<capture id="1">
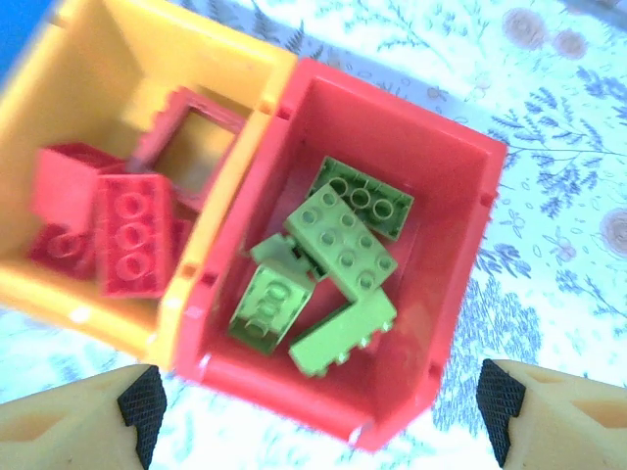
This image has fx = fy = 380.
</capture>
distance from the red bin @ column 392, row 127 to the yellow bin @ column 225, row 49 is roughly 9.8 centimeters
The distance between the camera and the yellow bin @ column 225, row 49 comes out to 19.9 centimeters.
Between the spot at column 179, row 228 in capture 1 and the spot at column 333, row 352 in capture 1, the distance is 11.3 centimeters.
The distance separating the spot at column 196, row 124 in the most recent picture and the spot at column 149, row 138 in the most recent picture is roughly 4.2 centimeters.
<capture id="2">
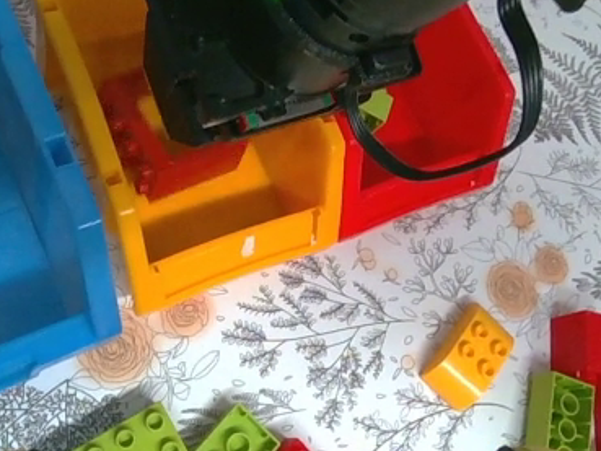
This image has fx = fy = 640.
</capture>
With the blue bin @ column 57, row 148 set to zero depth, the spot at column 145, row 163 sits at 8.8 centimeters.
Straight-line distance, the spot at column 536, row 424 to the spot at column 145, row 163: 27.9 centimeters.
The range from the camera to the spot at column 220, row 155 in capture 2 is 34.9 centimeters.
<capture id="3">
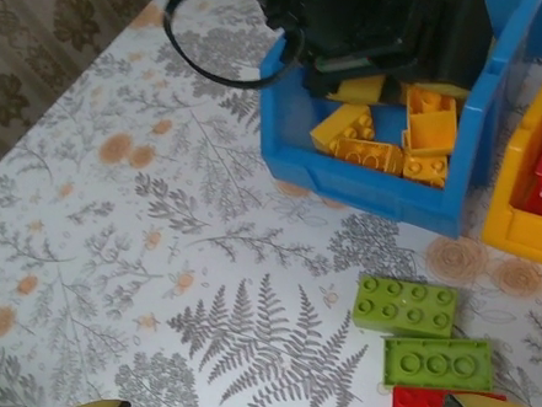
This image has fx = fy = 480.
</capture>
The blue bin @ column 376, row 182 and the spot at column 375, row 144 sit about 5.2 centimeters from each other.
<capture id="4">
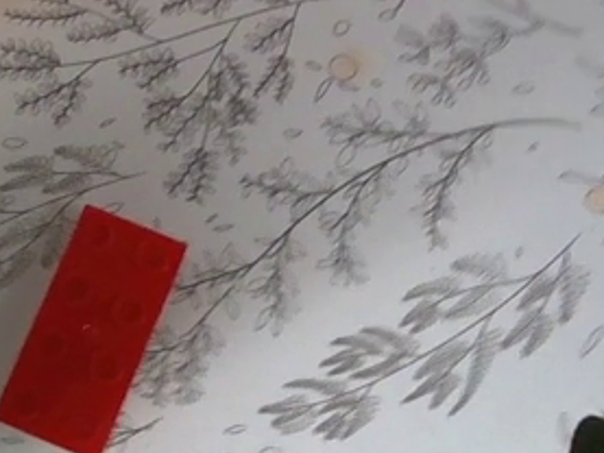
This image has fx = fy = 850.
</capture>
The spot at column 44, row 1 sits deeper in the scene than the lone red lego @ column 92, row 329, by 3.6 centimeters.
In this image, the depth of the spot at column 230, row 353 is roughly 25.3 centimeters.
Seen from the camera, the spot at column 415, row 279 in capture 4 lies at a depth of 26.6 centimeters.
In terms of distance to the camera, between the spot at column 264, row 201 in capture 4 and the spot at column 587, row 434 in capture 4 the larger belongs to the spot at column 264, row 201 in capture 4.
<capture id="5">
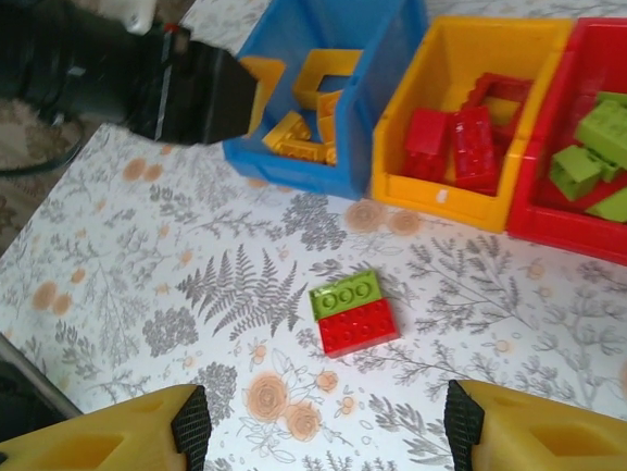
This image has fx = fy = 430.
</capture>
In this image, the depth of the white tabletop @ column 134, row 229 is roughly 54.3 centimeters.
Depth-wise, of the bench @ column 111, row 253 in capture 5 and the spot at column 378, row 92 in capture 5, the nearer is the spot at column 378, row 92 in capture 5.
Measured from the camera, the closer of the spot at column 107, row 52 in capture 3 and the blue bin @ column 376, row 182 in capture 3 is the blue bin @ column 376, row 182 in capture 3.
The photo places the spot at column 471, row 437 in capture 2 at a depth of 38.6 centimeters.
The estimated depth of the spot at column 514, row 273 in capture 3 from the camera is 31.3 centimeters.
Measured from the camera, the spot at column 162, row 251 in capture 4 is 23.5 centimeters away.
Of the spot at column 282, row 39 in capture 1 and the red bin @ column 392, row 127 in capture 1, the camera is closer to the red bin @ column 392, row 127 in capture 1.
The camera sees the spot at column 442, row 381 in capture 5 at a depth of 32.8 centimeters.
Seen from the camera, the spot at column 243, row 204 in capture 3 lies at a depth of 41.9 centimeters.
